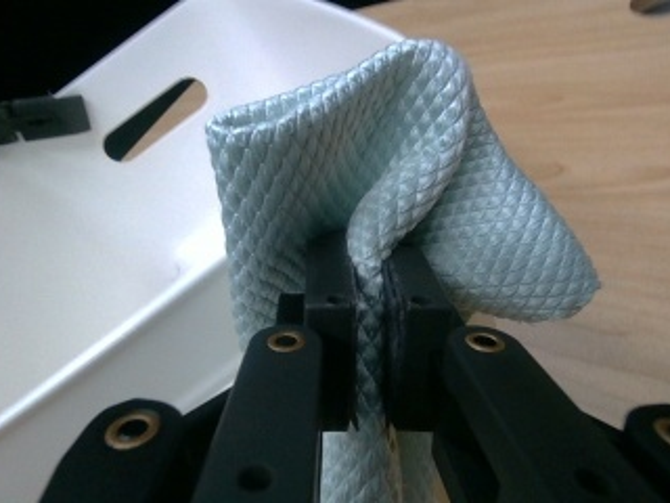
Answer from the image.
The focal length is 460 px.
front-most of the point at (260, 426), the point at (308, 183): the point at (260, 426)
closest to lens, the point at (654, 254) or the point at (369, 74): the point at (369, 74)
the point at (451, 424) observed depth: 0.074 metres
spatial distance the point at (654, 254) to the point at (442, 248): 0.156 metres
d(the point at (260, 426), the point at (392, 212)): 0.054 metres
